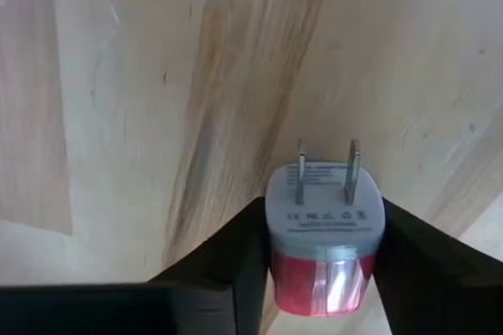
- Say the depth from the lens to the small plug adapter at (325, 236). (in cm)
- 8.2 cm.
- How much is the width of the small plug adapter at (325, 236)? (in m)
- 0.028 m or so.
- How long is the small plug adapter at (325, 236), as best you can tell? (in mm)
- It comes to about 43 mm.
